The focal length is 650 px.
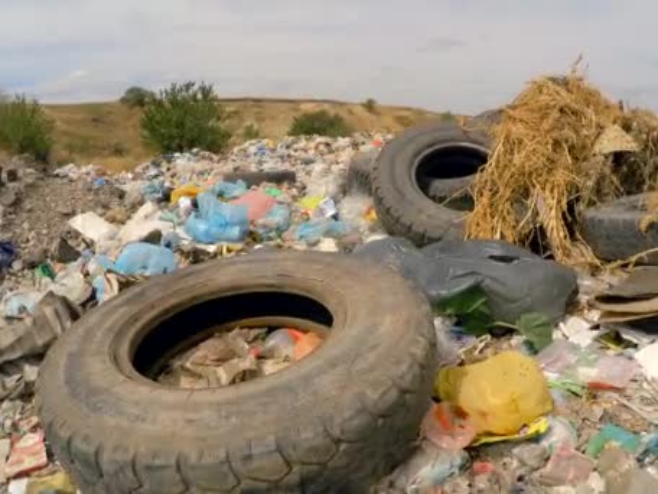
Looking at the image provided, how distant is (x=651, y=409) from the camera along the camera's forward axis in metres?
2.65

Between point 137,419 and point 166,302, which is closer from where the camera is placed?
point 137,419

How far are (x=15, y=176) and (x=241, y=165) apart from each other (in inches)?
98.4

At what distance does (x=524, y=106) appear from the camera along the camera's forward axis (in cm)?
459

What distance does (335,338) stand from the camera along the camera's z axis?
2.39 m

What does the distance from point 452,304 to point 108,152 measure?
2448 cm

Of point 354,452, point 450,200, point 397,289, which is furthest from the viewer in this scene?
point 450,200

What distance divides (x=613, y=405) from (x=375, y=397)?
1231 mm

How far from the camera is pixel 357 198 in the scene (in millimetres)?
5564

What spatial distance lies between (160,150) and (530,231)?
40.2 feet

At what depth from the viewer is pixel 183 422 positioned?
2.03 metres

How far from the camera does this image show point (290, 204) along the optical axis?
576 centimetres

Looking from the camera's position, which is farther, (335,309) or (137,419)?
(335,309)

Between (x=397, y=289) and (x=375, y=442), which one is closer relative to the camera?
(x=375, y=442)

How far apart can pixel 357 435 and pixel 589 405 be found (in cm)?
122

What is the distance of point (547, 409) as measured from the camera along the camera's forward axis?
2.59 metres

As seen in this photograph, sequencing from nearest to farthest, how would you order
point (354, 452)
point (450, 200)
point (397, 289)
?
point (354, 452), point (397, 289), point (450, 200)

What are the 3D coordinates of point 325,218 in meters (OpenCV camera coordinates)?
(-0.03, -0.22, 5.16)

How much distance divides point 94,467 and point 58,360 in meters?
0.66

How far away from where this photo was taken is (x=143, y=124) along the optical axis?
15548 millimetres

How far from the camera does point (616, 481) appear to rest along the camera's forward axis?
7.47ft

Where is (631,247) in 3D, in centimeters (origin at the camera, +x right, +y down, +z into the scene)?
(173, 0, 368)

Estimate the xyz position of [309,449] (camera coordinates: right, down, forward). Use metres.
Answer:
(-0.06, 0.61, 1.95)
